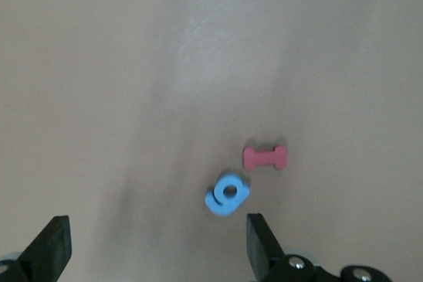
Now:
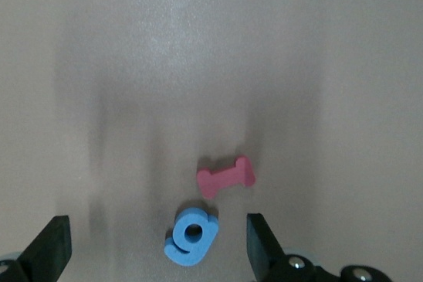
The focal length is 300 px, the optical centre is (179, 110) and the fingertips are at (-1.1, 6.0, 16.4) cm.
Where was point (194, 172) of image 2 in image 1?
[242, 148]
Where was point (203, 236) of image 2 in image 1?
[237, 195]
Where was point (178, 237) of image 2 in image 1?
[218, 192]
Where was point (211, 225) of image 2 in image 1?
[244, 190]
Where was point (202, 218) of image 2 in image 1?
[239, 182]
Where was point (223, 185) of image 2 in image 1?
[261, 163]
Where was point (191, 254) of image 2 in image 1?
[224, 207]
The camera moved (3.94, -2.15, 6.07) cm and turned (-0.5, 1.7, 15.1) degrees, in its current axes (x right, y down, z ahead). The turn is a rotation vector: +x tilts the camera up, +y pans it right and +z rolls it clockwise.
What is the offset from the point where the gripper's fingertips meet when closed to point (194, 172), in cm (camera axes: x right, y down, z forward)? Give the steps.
In image 1: (242, 148)
Lens distortion: small
Corrected for the turn = (242, 148) rotated by (0.5, -1.7, -15.1) degrees = (240, 129)
Parallax in x = 240 - 194 = 46 px
Pixels from centre = 240 - 179 = 61 px
Depth = (focal length * move right - pixels from centre * move ahead) / parallax = (300 * 3.94 - 61 * 6.07) / 46 = (1182 - 370.27) / 46 = 811.73 / 46 = 17.6 cm
Right of the camera = (x - centre x) * depth / focal length = (194 - 179) * 17.6 / 300 = 0.9 cm
Down from the camera = (y - centre y) * depth / focal length = (172 - 110) * 17.6 / 300 = 3.6 cm
Offset = (right, down, depth) - fingertips = (0.9, 3.6, 17.6) - (-1.1, 6.0, 16.4) = (2.0, -2.4, 1.2) cm
Between the fingers? no
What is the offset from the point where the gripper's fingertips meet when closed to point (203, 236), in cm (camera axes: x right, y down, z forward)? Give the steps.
In image 1: (237, 195)
Lens distortion: small
Corrected for the turn = (237, 195) rotated by (0.5, -1.7, -15.1) degrees = (247, 175)
Parallax in y = 175 - 236 = -61 px
Pixels from centre = 175 - 110 = 65 px
Depth = (focal length * move down - pixels from centre * move ahead) / parallax = (300 * (-2.15) - 65 * 6.07) / (-61) = (-645 - 394.55) / (-61) = -1039.55 / (-61) = 17.0 cm
Right of the camera = (x - centre x) * depth / focal length = (203 - 179) * 17.0 / 300 = 1.4 cm
Down from the camera = (y - centre y) * depth / focal length = (236 - 110) * 17.0 / 300 = 7.1 cm
Offset = (right, down, depth) - fingertips = (1.4, 7.1, 17.0) - (-1.1, 6.0, 16.4) = (2.5, 1.1, 0.6) cm
Between the fingers? maybe
